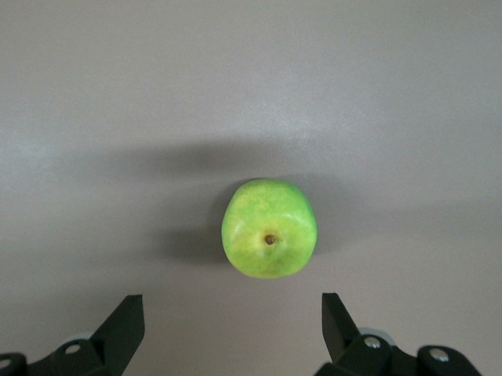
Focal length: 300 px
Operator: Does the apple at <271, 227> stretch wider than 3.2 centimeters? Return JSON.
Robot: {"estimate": true}
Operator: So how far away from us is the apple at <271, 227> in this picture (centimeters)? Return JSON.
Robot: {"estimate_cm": 23.0}
